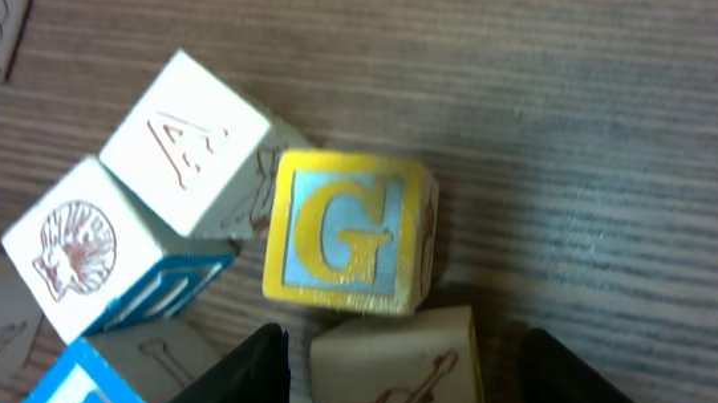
Which way would a fan aimed from the small cube near (113, 272) at the yellow-faced cube near (348, 260) push the air, right or left as seen by the camera?
Options: left | right
=> right
Suppose each object is pasted where the other one was. Is the small cube near (113, 272) now to the right or left of the yellow-faced cube near (348, 260)?
Options: left | right
=> right
